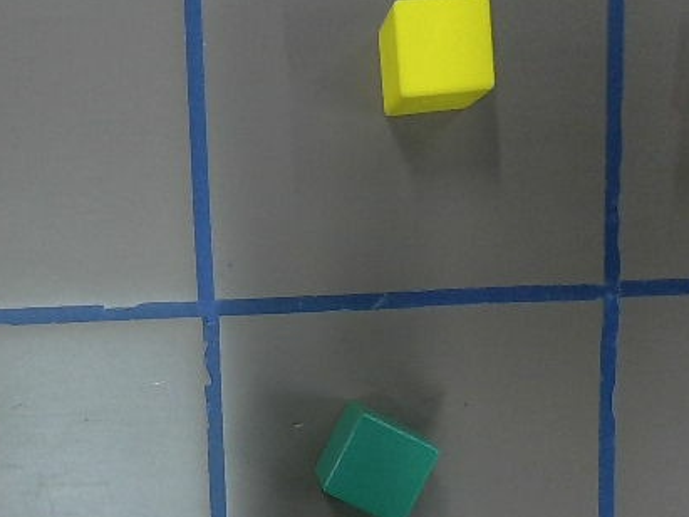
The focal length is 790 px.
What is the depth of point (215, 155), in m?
0.464
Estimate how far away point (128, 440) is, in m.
0.492
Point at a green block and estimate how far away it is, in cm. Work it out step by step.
Location: (376, 464)
Opposite edges: (354, 508), (397, 423)
Size in pixels = √((397 − 354)² + (508 − 423)²) = 95 px
True size ≈ 5.6 cm
Depth = focal length × true size ÷ size in pixels = 790 × 5.6 ÷ 95 = 46.6 cm
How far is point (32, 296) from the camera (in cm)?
47.8
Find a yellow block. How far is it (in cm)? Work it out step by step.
Location: (440, 51)
Opposite edges: (380, 59), (493, 48)
Size in pixels = √((493 − 380)² + (59 − 48)²) = 114 px
True size ≈ 6.1 cm
Depth = focal length × true size ÷ size in pixels = 790 × 6.1 ÷ 114 = 42.3 cm
